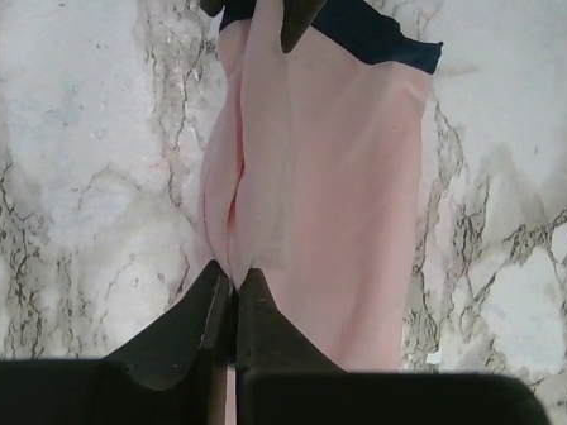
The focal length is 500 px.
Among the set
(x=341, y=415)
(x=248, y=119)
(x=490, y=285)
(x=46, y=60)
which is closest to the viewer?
(x=341, y=415)

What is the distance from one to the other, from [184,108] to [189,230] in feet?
0.179

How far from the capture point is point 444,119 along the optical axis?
23.1cm

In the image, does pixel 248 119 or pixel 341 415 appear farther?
pixel 248 119

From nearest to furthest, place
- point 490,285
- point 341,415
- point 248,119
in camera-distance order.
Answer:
point 341,415
point 248,119
point 490,285

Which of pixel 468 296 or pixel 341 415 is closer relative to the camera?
pixel 341 415

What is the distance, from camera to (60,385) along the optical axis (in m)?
0.032

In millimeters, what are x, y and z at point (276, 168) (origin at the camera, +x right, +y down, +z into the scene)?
(-2, -11, 131)

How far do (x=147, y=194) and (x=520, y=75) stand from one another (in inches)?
7.07

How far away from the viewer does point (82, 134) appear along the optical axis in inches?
8.40

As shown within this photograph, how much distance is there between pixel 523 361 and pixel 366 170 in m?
0.116

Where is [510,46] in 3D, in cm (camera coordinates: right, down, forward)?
(10.5, -7.7, 23.5)

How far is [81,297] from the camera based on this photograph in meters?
0.212

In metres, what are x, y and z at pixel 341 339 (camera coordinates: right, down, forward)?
(0.025, 0.056, 0.219)

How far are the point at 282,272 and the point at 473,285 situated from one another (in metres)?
0.090

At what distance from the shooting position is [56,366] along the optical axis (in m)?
0.033

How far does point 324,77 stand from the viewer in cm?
21.5

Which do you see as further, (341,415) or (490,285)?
(490,285)

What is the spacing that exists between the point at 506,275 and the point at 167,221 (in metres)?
0.157

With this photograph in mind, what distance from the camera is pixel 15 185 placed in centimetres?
21.0

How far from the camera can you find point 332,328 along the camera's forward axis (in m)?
0.218

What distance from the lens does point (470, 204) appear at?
23.2cm

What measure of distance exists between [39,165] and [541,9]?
0.240 m
